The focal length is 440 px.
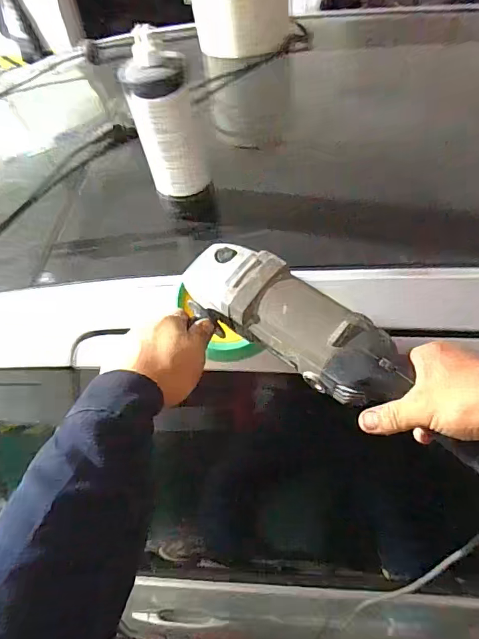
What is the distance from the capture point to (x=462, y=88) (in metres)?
1.000

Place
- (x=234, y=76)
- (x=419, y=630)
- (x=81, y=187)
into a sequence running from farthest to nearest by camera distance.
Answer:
(x=419, y=630)
(x=234, y=76)
(x=81, y=187)

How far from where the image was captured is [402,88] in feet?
3.626

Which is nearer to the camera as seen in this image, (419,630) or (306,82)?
(306,82)

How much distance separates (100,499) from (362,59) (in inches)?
47.82

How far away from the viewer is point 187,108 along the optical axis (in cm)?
61.0

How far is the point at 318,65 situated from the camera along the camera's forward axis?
3.878 ft

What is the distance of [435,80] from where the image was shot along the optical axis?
1.046 m

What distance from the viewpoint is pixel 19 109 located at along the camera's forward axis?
2123 mm

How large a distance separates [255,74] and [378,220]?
0.649m

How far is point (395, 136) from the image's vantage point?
1.136m

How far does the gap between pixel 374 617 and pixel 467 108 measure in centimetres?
186.6

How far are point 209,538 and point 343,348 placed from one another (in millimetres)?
1100

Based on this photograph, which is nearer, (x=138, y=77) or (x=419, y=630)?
(x=138, y=77)

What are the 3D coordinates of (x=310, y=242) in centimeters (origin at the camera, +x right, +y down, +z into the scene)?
(11.9, -13.1, 74.8)

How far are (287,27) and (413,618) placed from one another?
2.121 meters

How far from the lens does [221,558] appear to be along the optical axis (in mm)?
1265

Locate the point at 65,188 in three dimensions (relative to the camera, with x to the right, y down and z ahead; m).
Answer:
(-0.325, -0.245, 0.828)

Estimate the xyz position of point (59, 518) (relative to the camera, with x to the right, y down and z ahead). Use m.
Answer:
(-0.120, 0.132, 0.293)

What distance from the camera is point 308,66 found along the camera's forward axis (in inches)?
47.06

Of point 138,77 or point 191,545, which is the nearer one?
point 138,77

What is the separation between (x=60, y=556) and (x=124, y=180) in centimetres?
73.9

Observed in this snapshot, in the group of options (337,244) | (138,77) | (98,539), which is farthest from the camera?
(337,244)
